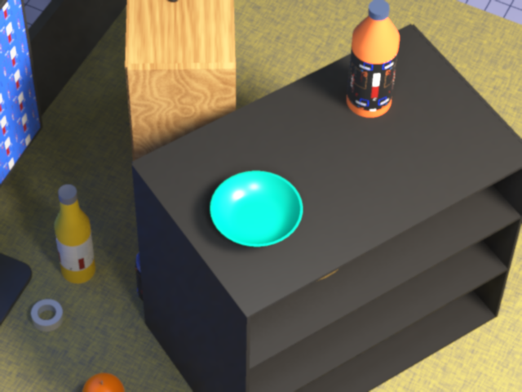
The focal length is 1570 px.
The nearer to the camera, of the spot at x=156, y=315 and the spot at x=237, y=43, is the spot at x=156, y=315.
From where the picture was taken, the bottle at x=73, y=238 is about 8.7 ft away.
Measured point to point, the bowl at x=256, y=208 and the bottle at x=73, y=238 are 1.5 ft apart.
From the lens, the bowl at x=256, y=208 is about 7.5 ft away.
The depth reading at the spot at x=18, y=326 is 8.9 ft.
